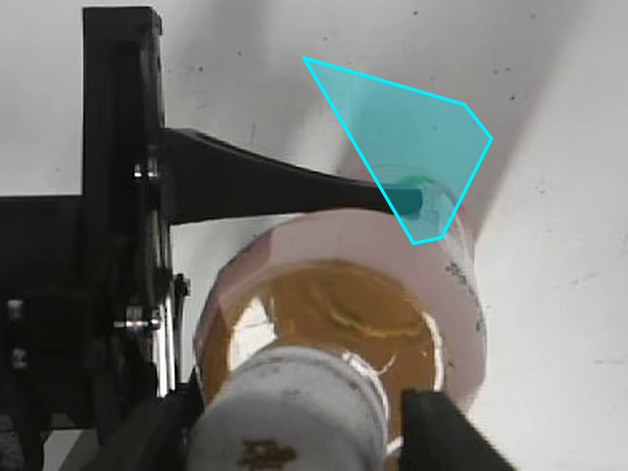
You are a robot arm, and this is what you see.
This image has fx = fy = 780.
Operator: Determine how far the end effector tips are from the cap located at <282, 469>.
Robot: 9 millimetres away.
